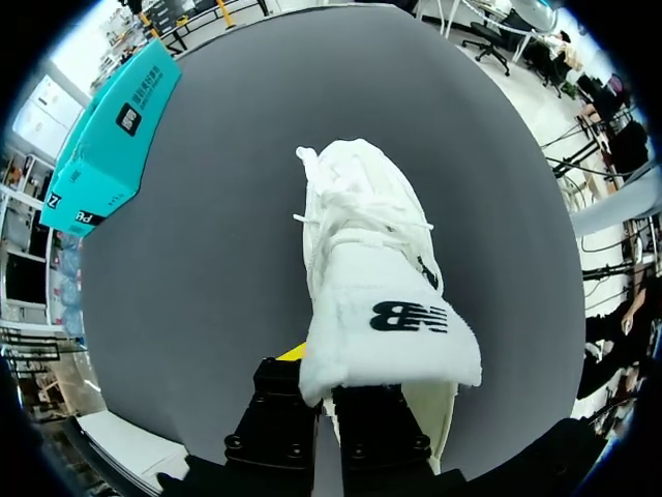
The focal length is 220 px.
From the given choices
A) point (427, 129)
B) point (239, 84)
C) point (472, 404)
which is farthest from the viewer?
point (239, 84)

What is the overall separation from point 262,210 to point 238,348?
0.483 feet

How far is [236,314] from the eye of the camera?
204mm

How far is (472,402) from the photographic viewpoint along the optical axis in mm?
163

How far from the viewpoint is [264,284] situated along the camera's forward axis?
0.680 feet

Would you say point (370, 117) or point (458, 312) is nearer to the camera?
point (458, 312)

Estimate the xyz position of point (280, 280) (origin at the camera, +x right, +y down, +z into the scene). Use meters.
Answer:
(-0.046, 0.025, 0.206)

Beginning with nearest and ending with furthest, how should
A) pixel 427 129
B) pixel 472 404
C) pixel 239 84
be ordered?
1. pixel 472 404
2. pixel 427 129
3. pixel 239 84

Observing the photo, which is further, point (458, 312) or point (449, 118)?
point (449, 118)

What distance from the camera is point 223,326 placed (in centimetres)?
20.3

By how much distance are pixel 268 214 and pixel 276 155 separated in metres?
0.075

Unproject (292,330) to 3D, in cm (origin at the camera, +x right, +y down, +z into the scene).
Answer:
(-3.5, 7.3, 19.7)

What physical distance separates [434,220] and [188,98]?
0.483 m

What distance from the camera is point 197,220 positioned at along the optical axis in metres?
0.228

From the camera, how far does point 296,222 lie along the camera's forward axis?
0.705ft

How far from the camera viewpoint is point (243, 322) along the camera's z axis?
0.202 meters

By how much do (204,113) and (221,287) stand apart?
29.3 centimetres

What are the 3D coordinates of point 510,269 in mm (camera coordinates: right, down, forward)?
(207, 18, 185)

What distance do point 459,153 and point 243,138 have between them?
0.277m

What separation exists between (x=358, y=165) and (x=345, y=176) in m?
0.016

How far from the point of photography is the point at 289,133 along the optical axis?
23.7cm

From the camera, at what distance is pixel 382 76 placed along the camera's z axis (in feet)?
0.812

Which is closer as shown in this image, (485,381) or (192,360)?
(485,381)
